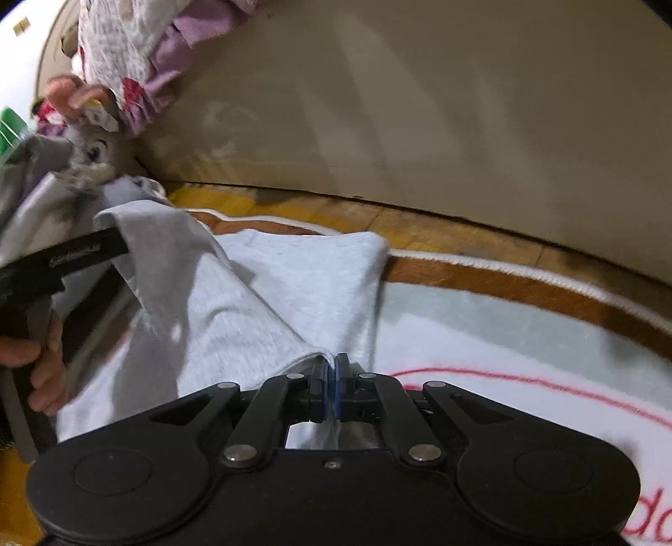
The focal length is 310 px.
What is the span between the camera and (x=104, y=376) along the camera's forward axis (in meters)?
0.299

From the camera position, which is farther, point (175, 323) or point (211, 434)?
point (175, 323)

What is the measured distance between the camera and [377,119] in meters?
0.182

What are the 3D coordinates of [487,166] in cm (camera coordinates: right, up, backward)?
(9.1, 7.3, -15.6)

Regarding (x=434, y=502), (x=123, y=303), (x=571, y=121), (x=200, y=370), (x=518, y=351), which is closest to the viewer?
(x=434, y=502)

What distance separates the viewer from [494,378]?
0.445ft

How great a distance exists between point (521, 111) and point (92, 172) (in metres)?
0.763

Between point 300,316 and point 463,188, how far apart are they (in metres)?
0.138

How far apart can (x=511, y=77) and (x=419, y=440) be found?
154 millimetres

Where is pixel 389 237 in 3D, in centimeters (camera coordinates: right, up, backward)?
(4.2, 4.0, -22.8)

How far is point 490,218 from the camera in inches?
7.23

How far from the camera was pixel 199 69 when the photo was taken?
0.228 m

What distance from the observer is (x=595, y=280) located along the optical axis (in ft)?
0.436

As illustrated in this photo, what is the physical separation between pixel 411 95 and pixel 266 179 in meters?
0.241

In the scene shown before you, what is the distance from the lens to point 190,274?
0.587ft

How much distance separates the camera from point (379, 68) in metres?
0.146

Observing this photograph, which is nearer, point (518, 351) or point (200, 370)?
point (518, 351)

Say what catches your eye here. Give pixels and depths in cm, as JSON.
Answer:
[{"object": "grey shirt", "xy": [294, 294], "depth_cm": 22.6}, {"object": "rug", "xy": [503, 326], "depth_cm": 14.9}]
